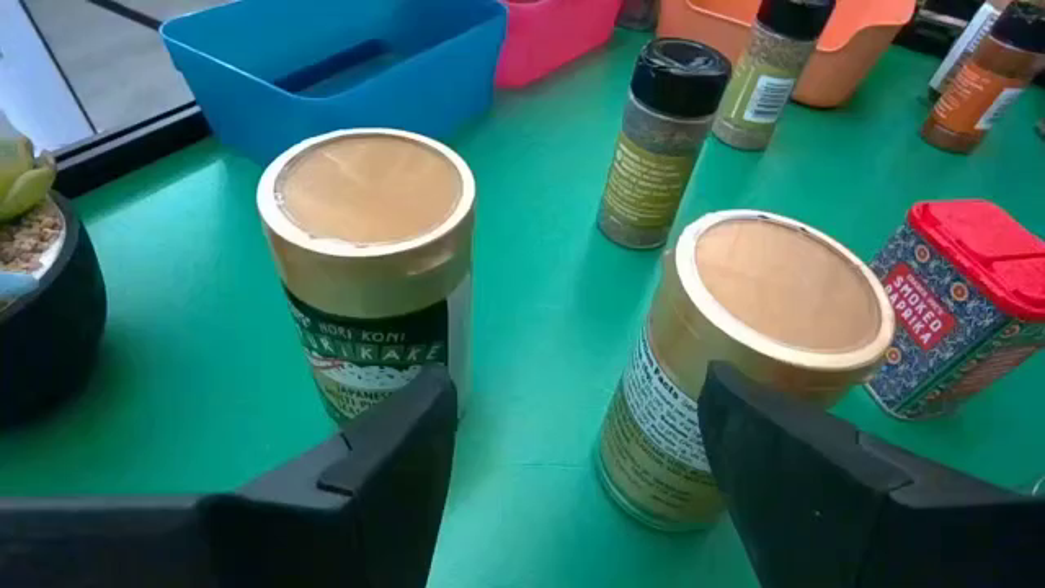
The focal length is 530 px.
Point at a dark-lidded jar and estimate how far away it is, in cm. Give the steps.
Pixel: (789, 25)
Edges: (743, 54), (795, 79)
Size in the image = √((795 - 743)² + (79 - 54)²) = 58 px
Actual size ≈ 3.9 cm
Distance from the camera = focal length · actual size / size in the image = 530 · 3.9 / 58 = 35.6 cm
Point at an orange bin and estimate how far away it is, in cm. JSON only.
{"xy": [843, 67], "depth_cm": 43.0}
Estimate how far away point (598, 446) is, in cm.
22.3
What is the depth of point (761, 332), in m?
0.131
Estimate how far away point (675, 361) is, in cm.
14.7
